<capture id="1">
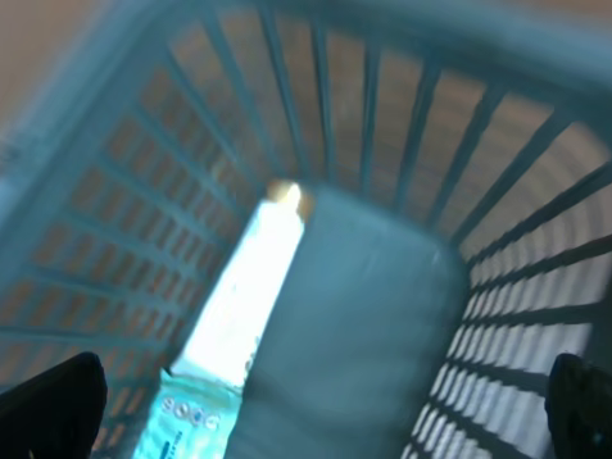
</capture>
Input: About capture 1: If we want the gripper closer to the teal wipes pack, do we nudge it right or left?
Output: left
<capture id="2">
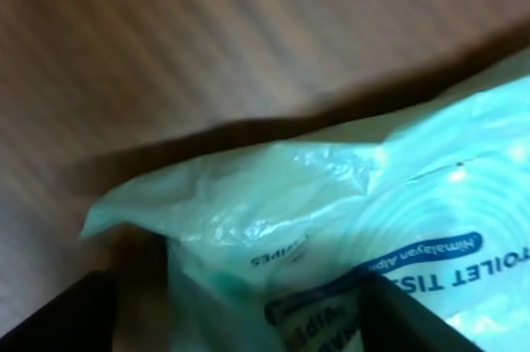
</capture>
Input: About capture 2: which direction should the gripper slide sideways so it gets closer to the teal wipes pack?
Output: right
